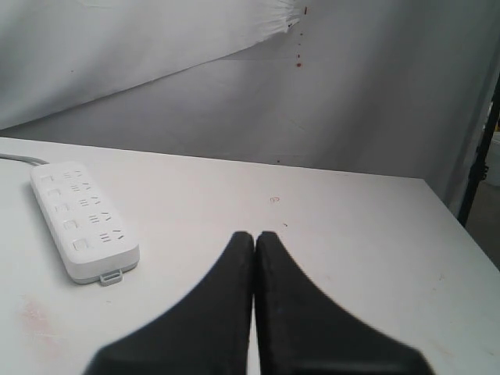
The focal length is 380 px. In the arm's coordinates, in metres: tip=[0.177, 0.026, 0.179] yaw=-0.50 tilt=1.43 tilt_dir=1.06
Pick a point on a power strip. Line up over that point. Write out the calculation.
Power strip: at (82, 219)
Where the gripper would land: below the image
Error right in the image ~ -0.175 m
Error up in the image ~ 0.279 m
Image right, in the arm's axes = (cos(yaw), sin(yaw)) = (cos(-0.50), sin(-0.50)) = (0.878, -0.479)
Image up, in the arm's axes = (-sin(yaw), cos(yaw)) = (0.479, 0.878)
Move = error right * image right + error up * image up = -0.175 * (0.878, -0.479) + 0.279 * (0.479, 0.878) = (-0.020, 0.329) m
Goal = tip + move = (0.177, 0.026) + (-0.020, 0.329) = (0.157, 0.355) m
Distance to move = sqrt((-0.020)**2 + 0.329**2) = 0.330 m
Lined up already (within 0.02 m)? 0.330 >= 0.02, so no
